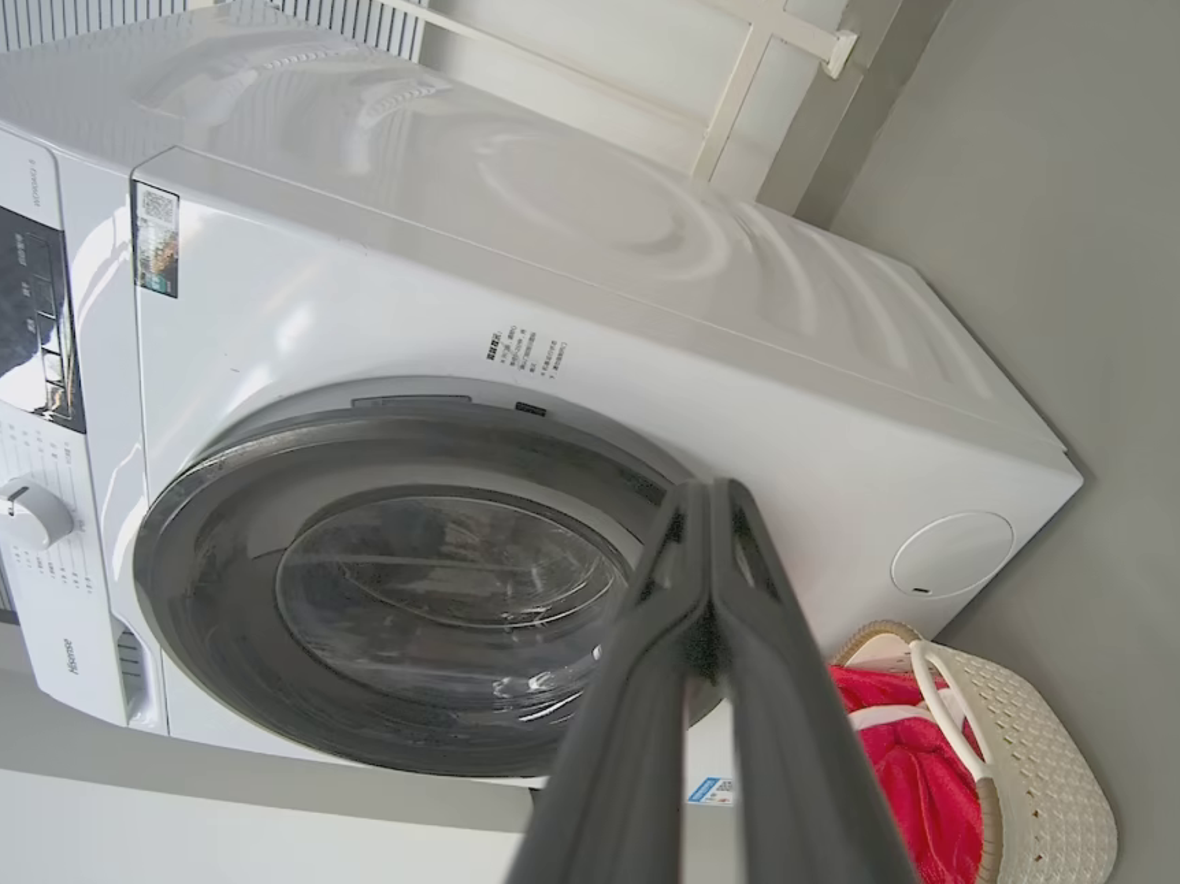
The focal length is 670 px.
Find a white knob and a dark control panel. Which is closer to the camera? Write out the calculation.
White knob: pixel (29, 516), depth ~ 47.8 cm
Dark control panel: pixel (4, 294), depth ~ 40.4 cm
Depths: 40.4 < 47.8
Closer to the camera: dark control panel
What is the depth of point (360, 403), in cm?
41.3
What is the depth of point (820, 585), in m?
0.57
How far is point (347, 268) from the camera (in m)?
0.40
